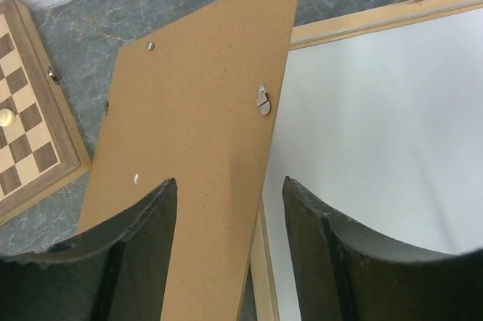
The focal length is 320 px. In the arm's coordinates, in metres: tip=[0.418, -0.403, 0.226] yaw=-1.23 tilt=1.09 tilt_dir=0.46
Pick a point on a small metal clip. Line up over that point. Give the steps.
Small metal clip: pixel (53, 74)
Spot straight below the gripper: (273, 200)
Gap right in the image ≈ -0.295 m
Gap up in the image ≈ 0.173 m
Image right, in the arm's axes = (cos(yaw), sin(yaw)) = (cos(-1.23), sin(-1.23)) = (0.334, -0.942)
Image up, in the arm's axes = (-sin(yaw), cos(yaw)) = (0.942, 0.334)
Move = gap right · image right + gap up · image up = -0.295 · (0.334, -0.942) + 0.173 · (0.942, 0.334) = (0.064, 0.336) m
Target = tip + move = (0.418, -0.403) + (0.064, 0.336) = (0.482, -0.067) m
Distance to move = √(0.064² + 0.336²) = 0.342 m
Lined up already (within 0.02 m)? 0.342 ≥ 0.02, so no
